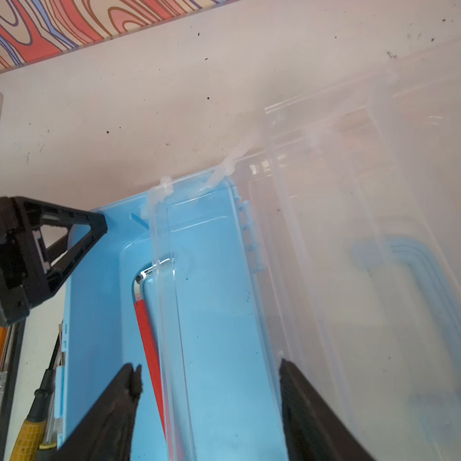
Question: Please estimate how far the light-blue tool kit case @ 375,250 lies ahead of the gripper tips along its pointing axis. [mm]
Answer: Roughly 125 mm.

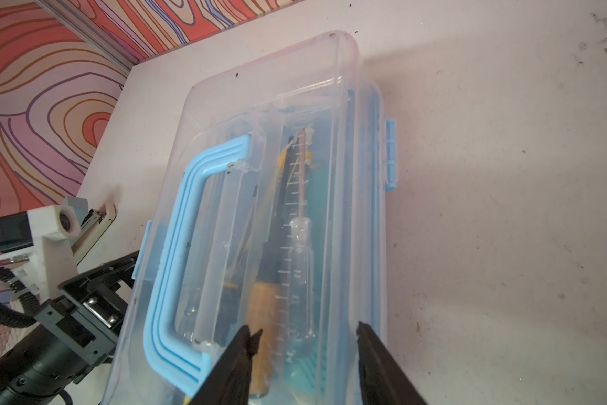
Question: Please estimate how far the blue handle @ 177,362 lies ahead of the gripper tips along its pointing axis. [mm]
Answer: Roughly 15 mm.

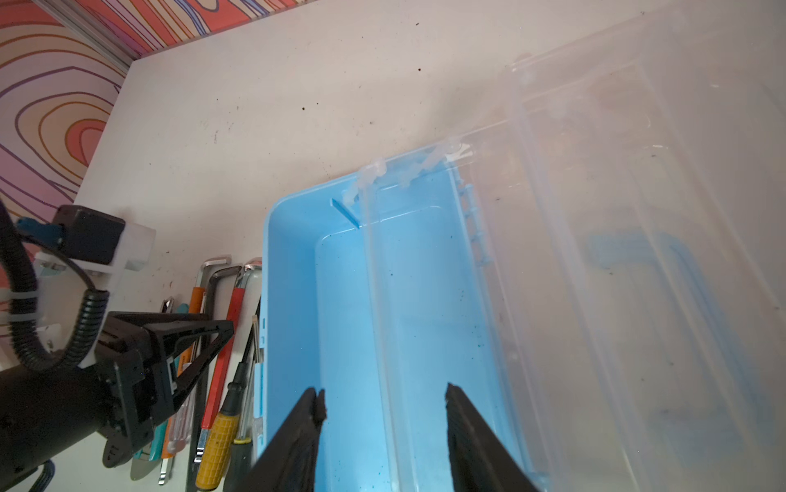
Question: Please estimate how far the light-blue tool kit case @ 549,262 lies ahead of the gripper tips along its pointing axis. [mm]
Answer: Roughly 121 mm.

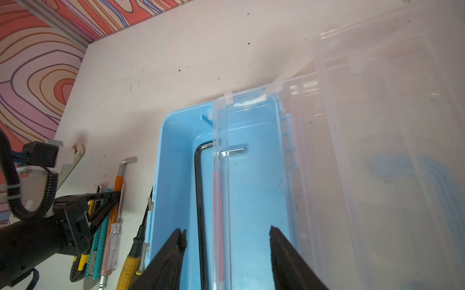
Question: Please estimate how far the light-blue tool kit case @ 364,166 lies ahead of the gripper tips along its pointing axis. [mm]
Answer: Roughly 85 mm.

